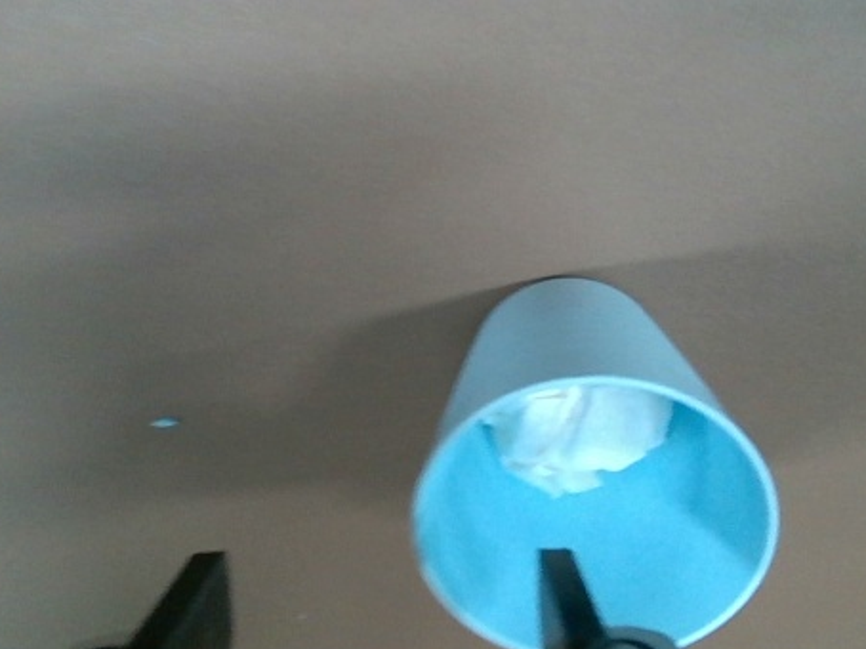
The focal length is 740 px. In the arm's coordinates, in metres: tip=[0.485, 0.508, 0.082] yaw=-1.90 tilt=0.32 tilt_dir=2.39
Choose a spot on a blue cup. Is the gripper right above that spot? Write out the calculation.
Blue cup: at (590, 476)
Going straight down, the gripper lands at: (431, 392)
Gap right in the picture: about 0.050 m
Gap up in the picture: about -0.010 m
Picture right, in the arm's axes = (cos(yaw), sin(yaw)) = (cos(-1.90), sin(-1.90)) = (-0.323, -0.946)
Picture up, in the arm's axes = (-sin(yaw), cos(yaw)) = (0.946, -0.323)
Move = gap right * picture right + gap up * picture up = 0.050 * (-0.323, -0.946) + (-0.010) * (0.946, -0.323) = (-0.026, -0.044) m
Target = tip + move = (0.485, 0.508) + (-0.026, -0.044) = (0.459, 0.464) m
Distance to move = sqrt((-0.026)^2 + (-0.044)^2) = 0.051 m
Lined up (within 0.02 m)? 0.051 >= 0.02, so no
